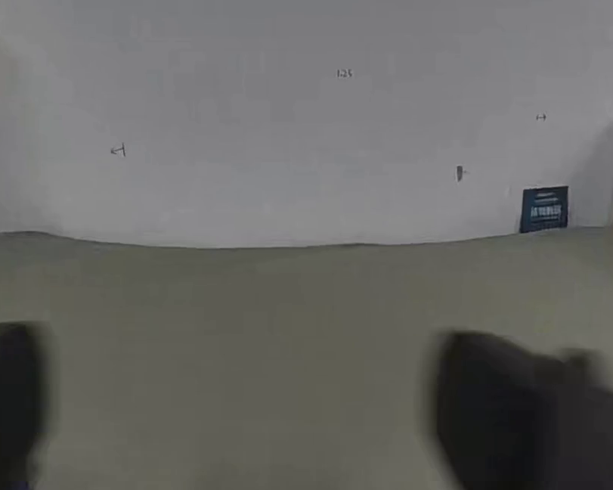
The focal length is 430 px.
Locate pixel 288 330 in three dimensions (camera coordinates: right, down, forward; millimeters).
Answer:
(-30, 156, 780)

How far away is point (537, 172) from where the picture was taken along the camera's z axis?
46.61 inches

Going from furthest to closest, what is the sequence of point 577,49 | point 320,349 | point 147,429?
point 577,49
point 320,349
point 147,429

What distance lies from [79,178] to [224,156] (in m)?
0.454

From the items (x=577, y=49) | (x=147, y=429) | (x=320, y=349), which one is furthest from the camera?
(x=577, y=49)

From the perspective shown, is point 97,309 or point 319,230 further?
point 319,230

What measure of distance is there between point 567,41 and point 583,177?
41.9 centimetres

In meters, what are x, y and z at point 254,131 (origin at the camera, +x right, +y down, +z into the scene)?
(-0.138, -0.301, 1.110)

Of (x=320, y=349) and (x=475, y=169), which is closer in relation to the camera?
(x=320, y=349)

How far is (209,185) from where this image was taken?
1.158 m

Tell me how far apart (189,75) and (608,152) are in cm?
132.2

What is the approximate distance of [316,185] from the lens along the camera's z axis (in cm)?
116.7

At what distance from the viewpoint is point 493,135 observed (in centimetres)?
113.9

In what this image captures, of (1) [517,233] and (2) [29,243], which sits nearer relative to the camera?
(2) [29,243]

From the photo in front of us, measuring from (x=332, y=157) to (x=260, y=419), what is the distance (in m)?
0.759

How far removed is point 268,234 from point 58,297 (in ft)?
1.947

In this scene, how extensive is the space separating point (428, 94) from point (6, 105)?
4.161 feet

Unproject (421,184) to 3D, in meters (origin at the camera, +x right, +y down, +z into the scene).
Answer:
(0.325, -0.161, 1.179)

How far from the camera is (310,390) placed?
624mm

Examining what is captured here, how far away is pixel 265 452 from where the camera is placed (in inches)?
19.94

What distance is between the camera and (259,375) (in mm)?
653

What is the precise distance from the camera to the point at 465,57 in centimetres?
106.0

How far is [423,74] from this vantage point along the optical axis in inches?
42.26
